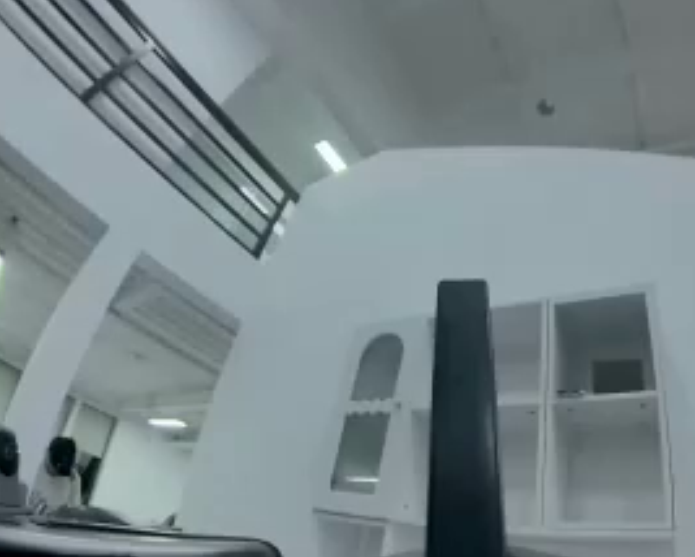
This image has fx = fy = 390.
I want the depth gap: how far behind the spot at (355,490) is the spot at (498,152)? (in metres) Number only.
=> 1.2
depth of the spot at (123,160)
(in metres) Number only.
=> 2.5
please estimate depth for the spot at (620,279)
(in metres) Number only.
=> 1.2
